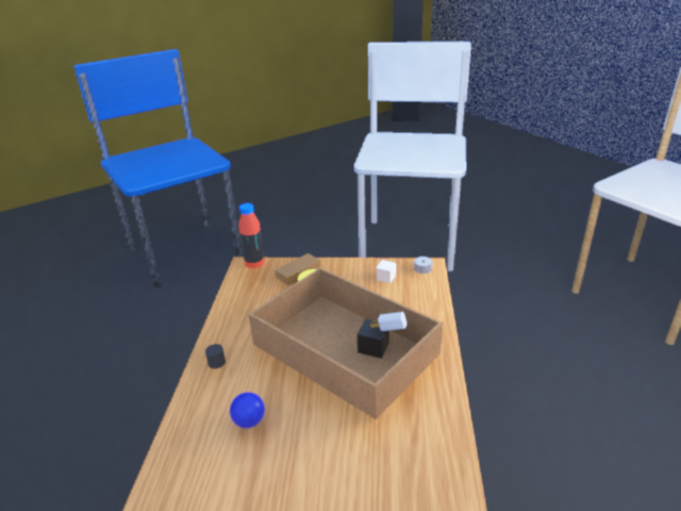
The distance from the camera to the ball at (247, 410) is 0.86 meters.
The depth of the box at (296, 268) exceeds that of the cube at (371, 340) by 0.25 meters.
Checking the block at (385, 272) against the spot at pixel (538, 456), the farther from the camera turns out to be the spot at pixel (538, 456).
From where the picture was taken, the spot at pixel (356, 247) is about 2.52 meters away.
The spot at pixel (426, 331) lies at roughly 1.01 meters from the camera.
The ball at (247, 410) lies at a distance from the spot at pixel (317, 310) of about 0.33 meters.
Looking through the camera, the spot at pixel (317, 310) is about 1.14 meters away.
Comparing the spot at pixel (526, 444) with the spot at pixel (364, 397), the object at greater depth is the spot at pixel (526, 444).
